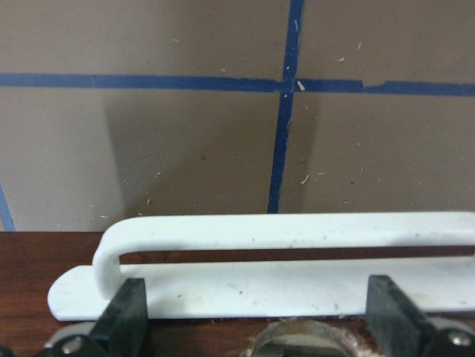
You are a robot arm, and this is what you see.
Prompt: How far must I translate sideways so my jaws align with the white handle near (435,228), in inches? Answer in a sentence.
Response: Centering the tool tip on the white handle near (435,228) calls for a sideways translation of 3.0 inches right.

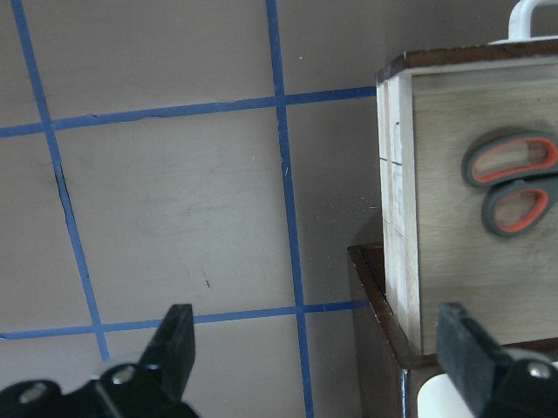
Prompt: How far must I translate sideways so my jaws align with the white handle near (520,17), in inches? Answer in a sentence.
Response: Centering the tool tip on the white handle near (520,17) calls for a sideways translation of 5.3 inches right.

